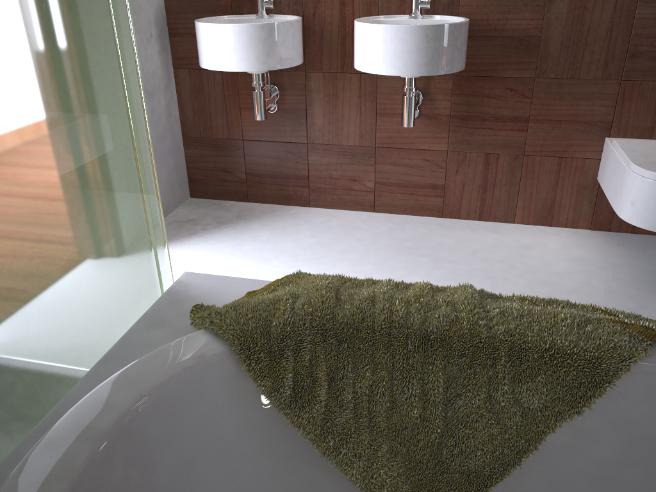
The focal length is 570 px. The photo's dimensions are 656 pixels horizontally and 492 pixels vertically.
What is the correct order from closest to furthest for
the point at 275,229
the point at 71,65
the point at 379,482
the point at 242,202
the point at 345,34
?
the point at 71,65 → the point at 379,482 → the point at 345,34 → the point at 275,229 → the point at 242,202

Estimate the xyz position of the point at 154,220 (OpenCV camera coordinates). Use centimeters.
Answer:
(-35, -5, 114)

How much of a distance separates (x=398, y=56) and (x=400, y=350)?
130 centimetres

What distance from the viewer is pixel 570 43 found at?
2169mm

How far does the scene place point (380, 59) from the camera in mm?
1978

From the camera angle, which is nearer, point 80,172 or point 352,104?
point 80,172

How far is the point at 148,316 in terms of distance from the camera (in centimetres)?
110

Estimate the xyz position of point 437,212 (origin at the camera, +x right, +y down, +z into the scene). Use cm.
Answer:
(50, -15, 260)

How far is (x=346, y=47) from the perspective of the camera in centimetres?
238

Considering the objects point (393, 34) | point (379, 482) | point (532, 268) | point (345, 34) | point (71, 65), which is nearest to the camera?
point (71, 65)

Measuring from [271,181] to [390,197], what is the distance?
1.90 feet

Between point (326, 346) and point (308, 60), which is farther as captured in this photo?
point (308, 60)

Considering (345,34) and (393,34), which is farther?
(345,34)

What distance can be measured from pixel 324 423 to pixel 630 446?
1.68 feet

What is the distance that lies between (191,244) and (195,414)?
61.2 inches

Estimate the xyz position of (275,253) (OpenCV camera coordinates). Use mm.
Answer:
(-213, 30, 2318)

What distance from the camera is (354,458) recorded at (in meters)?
0.97

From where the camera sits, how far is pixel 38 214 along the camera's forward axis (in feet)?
2.70

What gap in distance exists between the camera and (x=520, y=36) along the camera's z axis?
7.22 ft

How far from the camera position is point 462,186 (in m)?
2.52

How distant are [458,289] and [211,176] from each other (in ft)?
6.47

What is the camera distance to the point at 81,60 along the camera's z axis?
2.89ft

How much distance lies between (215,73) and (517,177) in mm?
1412
